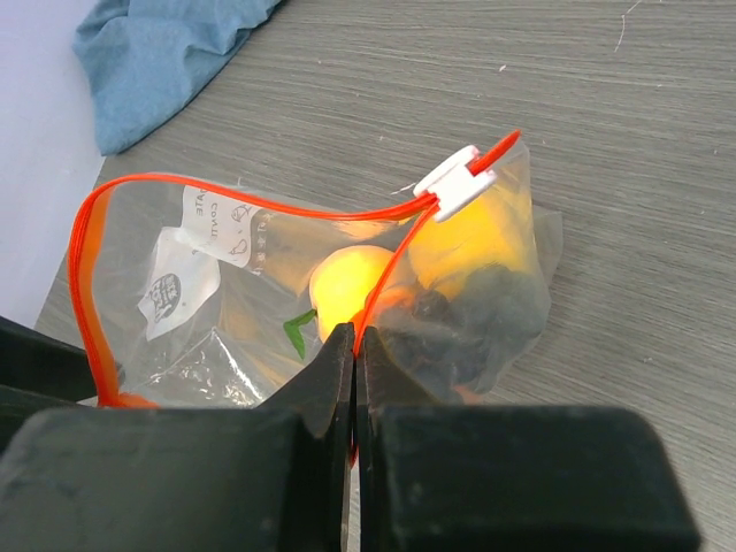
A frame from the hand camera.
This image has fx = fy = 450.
For the surface at (102, 45) versus the surface at (692, 485), closer to the camera is the surface at (692, 485).
Along the camera's viewing axis, the surface at (574, 174) is 0.320 m out.
The surface at (671, 59) lies at roughly 0.306 m from the camera.
